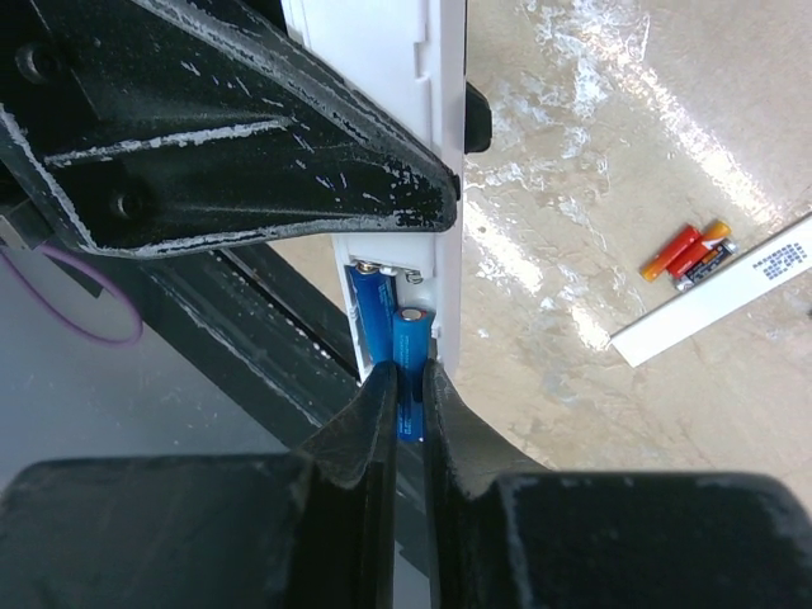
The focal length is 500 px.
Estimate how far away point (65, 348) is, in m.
0.500
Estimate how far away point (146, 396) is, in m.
0.499
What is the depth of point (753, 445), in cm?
36.7
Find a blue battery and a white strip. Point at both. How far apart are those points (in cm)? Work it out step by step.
Blue battery: at (412, 322), depth ~ 12.8 cm
White strip: at (782, 259), depth ~ 30.8 cm
Difference across the image ~ 23.2 cm
Depth difference = 30.8 - 12.8 = 18.0 cm
Straight-line distance = sqrt(difference across the image**2 + depth difference**2) = sqrt(23.2**2 + 18.0**2) = 29.4 cm
